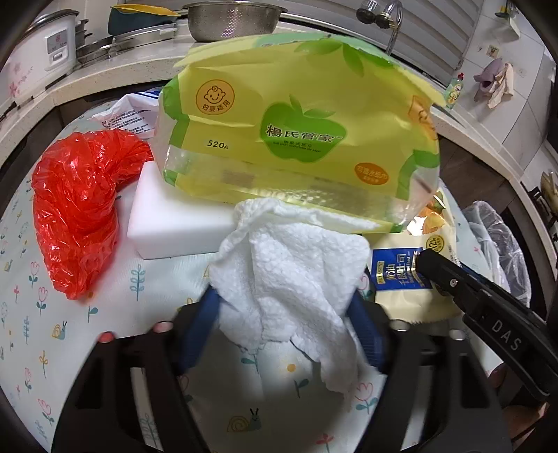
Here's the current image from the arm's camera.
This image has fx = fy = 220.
Q: Roughly how far is the spot at [415, 166] from the spot at [299, 315] in the actual scene?
A: About 97 millimetres
Q: Tell me how far into the scene the spot at [414, 226] sits, measured from the camera.
A: About 135 millimetres
Q: How far back is the spot at [210, 209] relative to the spot at [370, 71], as seen by the camera?
A: About 58 millimetres
